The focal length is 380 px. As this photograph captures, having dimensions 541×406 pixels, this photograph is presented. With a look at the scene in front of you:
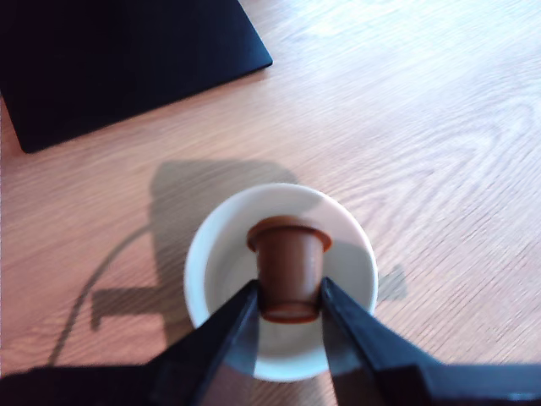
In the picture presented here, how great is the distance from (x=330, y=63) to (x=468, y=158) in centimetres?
12.9

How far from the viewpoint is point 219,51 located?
0.979 ft

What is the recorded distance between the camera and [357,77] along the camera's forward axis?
30.6 cm

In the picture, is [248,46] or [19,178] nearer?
[19,178]

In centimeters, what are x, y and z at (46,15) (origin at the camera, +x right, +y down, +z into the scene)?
(-17.2, -14.5, 29.7)

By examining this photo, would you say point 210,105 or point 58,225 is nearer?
point 58,225

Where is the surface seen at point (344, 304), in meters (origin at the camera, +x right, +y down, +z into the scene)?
(0.021, 0.028, 0.108)

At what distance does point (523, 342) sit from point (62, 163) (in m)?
0.320

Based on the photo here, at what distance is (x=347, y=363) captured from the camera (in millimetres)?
94

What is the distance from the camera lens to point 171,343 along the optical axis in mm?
225

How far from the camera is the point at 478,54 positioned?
0.324 metres

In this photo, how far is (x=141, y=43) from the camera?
0.969 feet

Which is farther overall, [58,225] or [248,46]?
[248,46]

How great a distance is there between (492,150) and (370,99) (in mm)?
98

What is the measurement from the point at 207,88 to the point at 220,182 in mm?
76

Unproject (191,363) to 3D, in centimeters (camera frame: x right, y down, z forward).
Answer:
(-1.6, 3.3, 8.0)

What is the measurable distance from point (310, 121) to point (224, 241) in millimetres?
140

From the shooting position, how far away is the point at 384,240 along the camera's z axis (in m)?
0.258

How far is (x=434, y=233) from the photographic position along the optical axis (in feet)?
0.862

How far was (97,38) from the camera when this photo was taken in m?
0.294

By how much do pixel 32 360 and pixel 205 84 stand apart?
0.686ft
